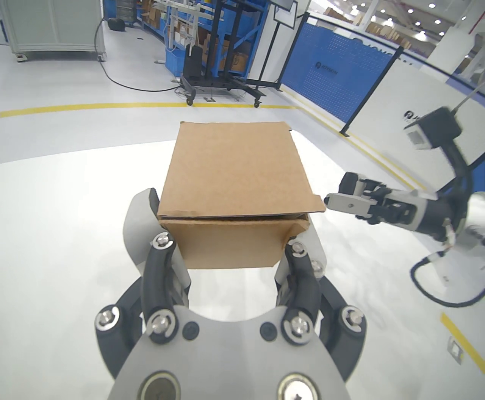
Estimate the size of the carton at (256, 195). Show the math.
Real span ≈ 8.4 cm
Endpoints: (161, 195), (318, 195)
Apparent span = 318 − 161 = 157 px
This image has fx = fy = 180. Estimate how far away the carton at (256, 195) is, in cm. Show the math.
Depth = focal length × real span ÷ apparent span = 180 × 8.4 ÷ 157 = 9.6 cm
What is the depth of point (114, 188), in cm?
27.9
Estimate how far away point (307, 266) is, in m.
0.08
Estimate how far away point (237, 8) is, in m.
1.66
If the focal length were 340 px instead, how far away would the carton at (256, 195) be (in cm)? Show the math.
Depth = focal length × real span ÷ apparent span = 340 × 8.4 ÷ 157 = 18.2 cm
